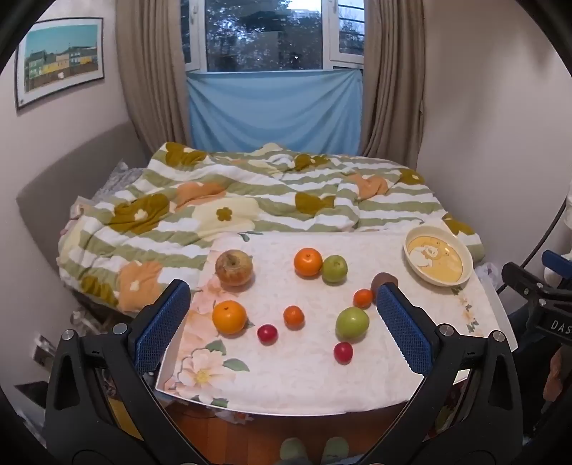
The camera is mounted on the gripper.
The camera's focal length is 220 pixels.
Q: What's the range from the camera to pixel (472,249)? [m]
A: Maybe 0.582 meters.
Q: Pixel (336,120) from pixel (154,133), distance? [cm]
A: Looks like 138.3 centimeters.
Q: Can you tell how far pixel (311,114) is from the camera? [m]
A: 1.502 meters from the camera.
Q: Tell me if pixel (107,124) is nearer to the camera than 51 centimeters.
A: no
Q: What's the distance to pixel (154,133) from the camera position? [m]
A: The camera is 1.354 meters from pixel (154,133).
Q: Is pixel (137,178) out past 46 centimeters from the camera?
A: yes
